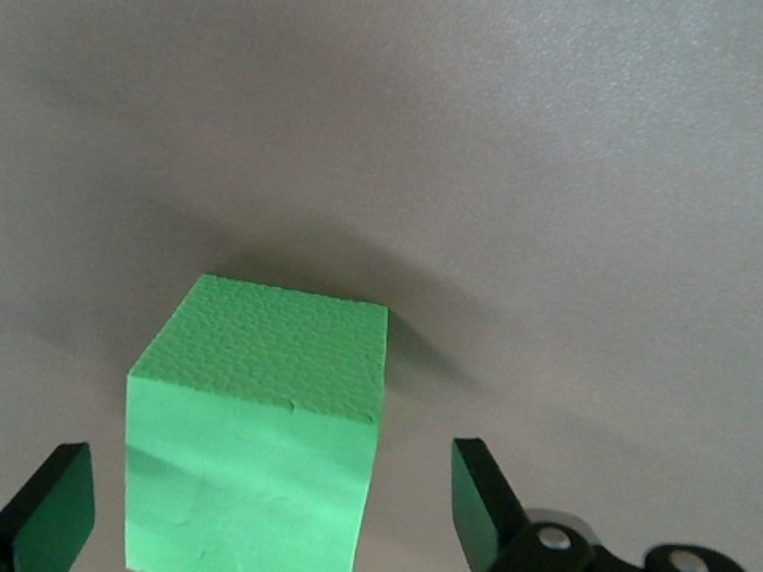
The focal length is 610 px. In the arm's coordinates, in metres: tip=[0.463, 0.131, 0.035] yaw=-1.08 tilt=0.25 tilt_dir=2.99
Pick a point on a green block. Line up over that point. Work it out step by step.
Green block: at (259, 456)
Spot straight below the gripper: (272, 451)
Error right in the picture ≈ 0.001 m
Error up in the picture ≈ 0.015 m
Picture right, in the arm's axes = (cos(yaw), sin(yaw)) = (cos(-1.08), sin(-1.08)) = (0.471, -0.882)
Picture up, in the arm's axes = (-sin(yaw), cos(yaw)) = (0.882, 0.471)
Move = error right × picture right + error up × picture up = 0.001 × (0.471, -0.882) + 0.015 × (0.882, 0.471) = (0.014, 0.006) m
Goal = tip + move = (0.463, 0.131) + (0.014, 0.006) = (0.477, 0.137) m
Distance to move = √(0.014² + 0.006²) = 0.015 m
Lined up already (within 0.02 m)? 0.015 < 0.02, so yes
